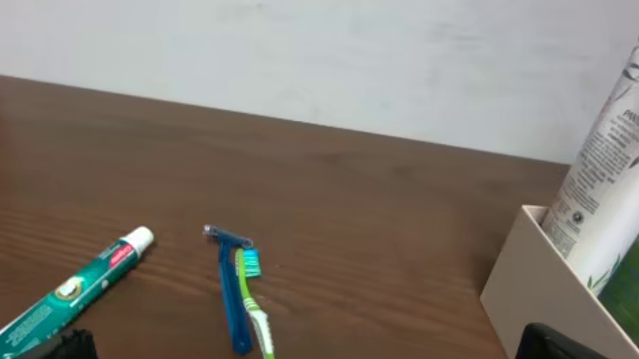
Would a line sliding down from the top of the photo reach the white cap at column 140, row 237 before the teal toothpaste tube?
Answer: yes
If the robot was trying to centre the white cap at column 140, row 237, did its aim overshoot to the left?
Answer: no
